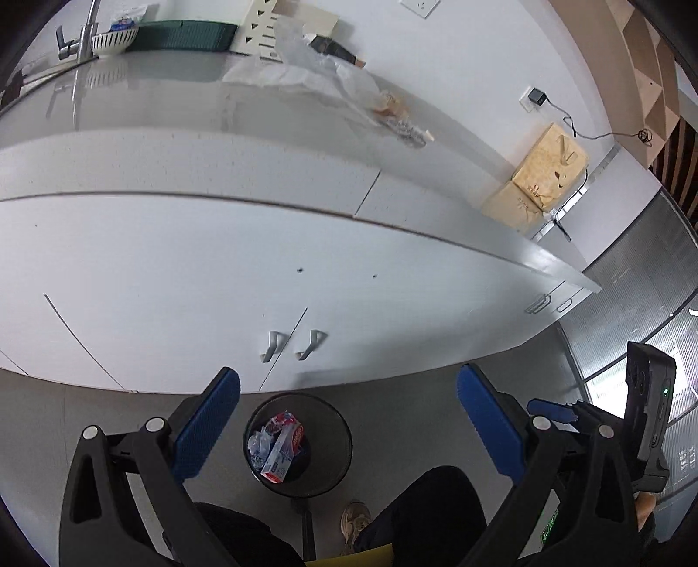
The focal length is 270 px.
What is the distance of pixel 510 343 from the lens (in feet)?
4.255

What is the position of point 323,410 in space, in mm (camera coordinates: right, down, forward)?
(-65, 305, 636)

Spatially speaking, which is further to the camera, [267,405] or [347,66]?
[267,405]

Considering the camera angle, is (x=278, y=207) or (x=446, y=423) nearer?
(x=278, y=207)

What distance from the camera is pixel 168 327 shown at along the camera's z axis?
1.042 ft

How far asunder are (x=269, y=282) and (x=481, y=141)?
38.24 inches

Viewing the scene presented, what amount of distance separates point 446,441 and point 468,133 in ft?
3.998

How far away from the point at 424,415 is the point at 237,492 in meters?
0.766

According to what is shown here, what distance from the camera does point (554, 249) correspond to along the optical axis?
464 millimetres

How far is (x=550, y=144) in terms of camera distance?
0.723m

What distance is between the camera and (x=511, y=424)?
63mm

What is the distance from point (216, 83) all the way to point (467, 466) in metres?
1.393

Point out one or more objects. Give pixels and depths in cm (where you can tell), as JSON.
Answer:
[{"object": "green tray", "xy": [183, 39]}, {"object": "toothpaste box", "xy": [281, 456], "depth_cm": 59.0}, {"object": "white bowl", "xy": [114, 42]}, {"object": "grey countertop", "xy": [174, 117], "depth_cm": 12.4}, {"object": "small crinkled wrapper", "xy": [399, 119]}, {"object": "black mesh bin", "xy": [333, 441]}]

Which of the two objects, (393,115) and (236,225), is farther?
(393,115)

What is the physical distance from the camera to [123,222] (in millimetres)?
153

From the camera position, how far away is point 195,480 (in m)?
0.530

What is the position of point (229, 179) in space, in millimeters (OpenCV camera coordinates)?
(-81, -74, 159)

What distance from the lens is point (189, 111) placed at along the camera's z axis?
13.6cm
